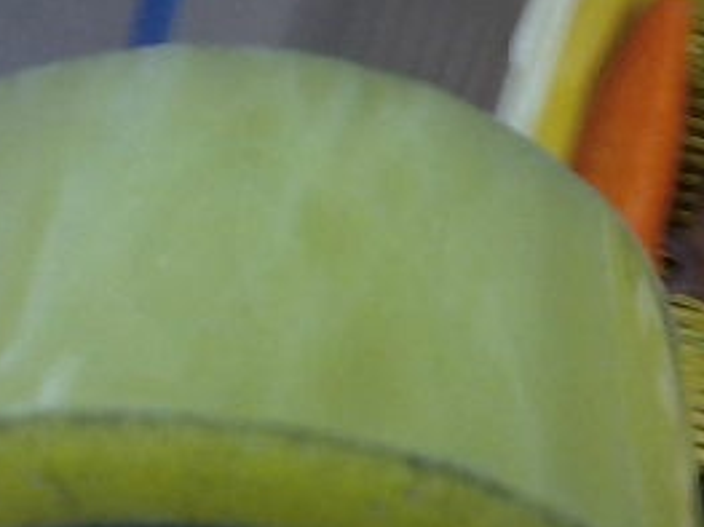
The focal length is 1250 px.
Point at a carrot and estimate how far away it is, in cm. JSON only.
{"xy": [630, 145], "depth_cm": 33.1}
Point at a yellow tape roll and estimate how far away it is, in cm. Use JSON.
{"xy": [274, 298], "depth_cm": 10.1}
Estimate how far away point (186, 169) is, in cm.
10.8
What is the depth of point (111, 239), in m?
0.103
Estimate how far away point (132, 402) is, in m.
0.093
